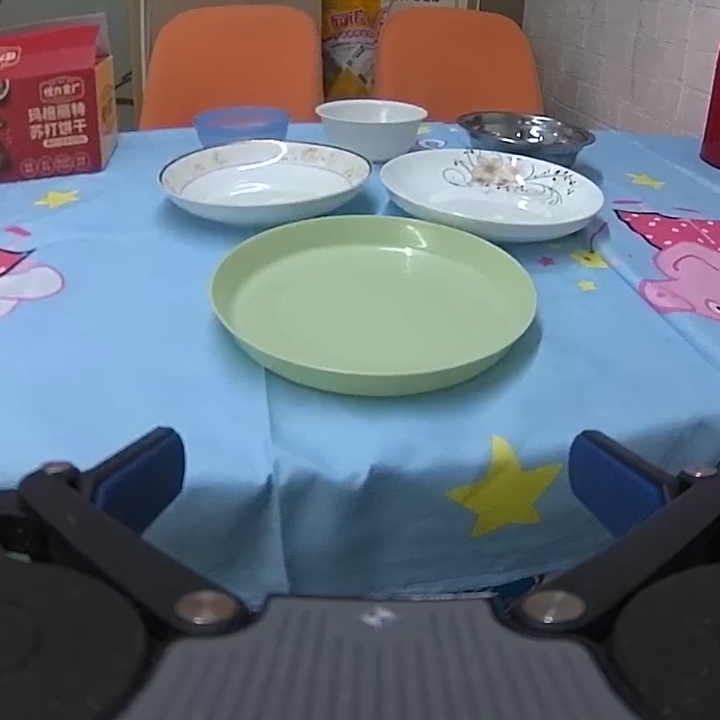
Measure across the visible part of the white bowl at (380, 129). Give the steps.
Real size ~ 9.4 cm
Edges: (324, 130), (417, 130)
Apparent size = 417 - 324 = 93 px
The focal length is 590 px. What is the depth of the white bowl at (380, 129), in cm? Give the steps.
Depth = focal length * real size / apparent size = 590 * 9.4 / 93 = 59.6 cm
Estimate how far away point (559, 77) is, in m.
1.408
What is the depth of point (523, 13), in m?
1.571
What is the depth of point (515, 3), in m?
1.565
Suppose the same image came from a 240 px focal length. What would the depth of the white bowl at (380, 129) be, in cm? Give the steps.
Depth = focal length * real size / apparent size = 240 * 9.4 / 93 = 24.3 cm
